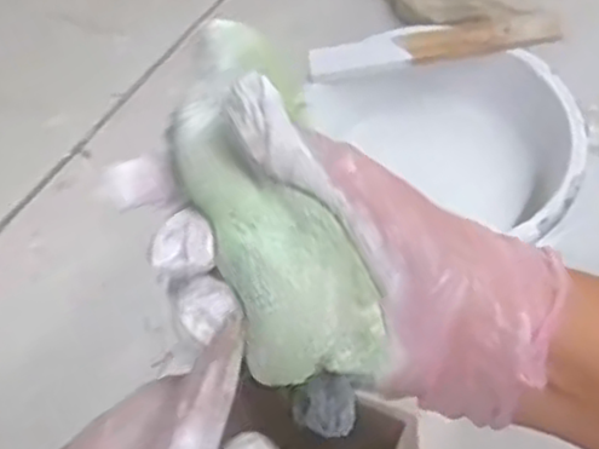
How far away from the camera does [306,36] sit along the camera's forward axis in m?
0.814

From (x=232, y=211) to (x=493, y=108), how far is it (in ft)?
1.431

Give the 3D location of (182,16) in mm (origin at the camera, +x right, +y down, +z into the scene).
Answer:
(-112, -203, 816)

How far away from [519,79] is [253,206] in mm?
432

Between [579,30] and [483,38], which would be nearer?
[483,38]

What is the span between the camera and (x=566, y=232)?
2.151 feet

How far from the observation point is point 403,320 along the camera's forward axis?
10.66 inches

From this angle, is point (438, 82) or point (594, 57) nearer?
point (438, 82)

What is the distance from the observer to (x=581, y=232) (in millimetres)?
654

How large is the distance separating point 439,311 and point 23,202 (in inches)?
20.58

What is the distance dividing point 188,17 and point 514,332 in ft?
2.033

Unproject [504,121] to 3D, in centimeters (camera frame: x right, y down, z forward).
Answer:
(16.4, -8.2, 64.6)

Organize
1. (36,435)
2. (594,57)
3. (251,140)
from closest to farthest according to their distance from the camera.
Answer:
(251,140), (36,435), (594,57)

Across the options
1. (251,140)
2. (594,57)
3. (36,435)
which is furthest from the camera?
(594,57)

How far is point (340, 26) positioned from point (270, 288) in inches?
23.81

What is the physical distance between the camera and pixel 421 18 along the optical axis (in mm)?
773

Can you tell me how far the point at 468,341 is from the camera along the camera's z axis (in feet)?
0.896

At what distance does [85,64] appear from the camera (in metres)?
0.803

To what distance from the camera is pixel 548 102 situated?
24.90 inches

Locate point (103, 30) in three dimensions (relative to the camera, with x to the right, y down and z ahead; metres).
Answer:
(-0.189, -0.190, 0.830)

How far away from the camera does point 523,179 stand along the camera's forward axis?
0.654 meters

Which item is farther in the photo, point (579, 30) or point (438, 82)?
point (579, 30)

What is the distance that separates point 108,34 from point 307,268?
2.086 feet
